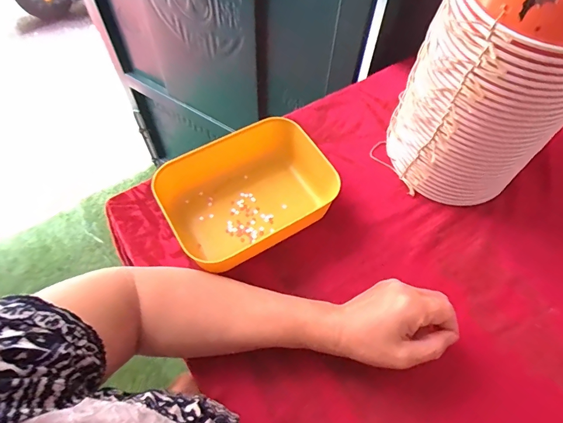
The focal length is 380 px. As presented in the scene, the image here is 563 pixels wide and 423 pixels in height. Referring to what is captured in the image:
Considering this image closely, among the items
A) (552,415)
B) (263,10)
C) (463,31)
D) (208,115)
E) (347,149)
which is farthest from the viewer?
(208,115)

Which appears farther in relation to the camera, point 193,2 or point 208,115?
point 208,115

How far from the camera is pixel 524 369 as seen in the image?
39.8 centimetres

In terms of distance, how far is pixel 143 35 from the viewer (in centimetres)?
98.1

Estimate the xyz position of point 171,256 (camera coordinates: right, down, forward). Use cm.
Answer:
(-12.7, 5.2, 44.3)

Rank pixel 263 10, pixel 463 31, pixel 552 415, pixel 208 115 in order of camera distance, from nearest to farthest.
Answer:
pixel 463 31, pixel 552 415, pixel 263 10, pixel 208 115

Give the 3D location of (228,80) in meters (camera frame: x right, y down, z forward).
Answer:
(-0.129, -0.316, 0.929)

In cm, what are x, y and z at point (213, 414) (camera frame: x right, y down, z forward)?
(-5.3, 15.7, 29.8)

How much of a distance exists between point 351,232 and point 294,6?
0.426 m

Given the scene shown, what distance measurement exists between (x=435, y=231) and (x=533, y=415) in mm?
211

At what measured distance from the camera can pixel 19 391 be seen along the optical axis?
20.7 cm

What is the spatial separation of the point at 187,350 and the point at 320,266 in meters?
0.175

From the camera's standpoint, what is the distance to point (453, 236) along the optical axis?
47.4cm

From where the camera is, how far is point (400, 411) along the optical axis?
1.231ft

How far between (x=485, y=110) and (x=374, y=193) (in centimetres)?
17.4

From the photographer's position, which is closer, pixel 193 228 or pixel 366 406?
pixel 366 406

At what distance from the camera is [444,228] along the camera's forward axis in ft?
1.576

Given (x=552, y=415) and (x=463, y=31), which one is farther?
(x=552, y=415)

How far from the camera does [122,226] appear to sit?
1.534ft

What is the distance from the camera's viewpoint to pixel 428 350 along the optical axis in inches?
13.31

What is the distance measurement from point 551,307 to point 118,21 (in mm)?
1109

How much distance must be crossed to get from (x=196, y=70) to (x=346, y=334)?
0.808m

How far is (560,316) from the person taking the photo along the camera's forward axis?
0.426 meters
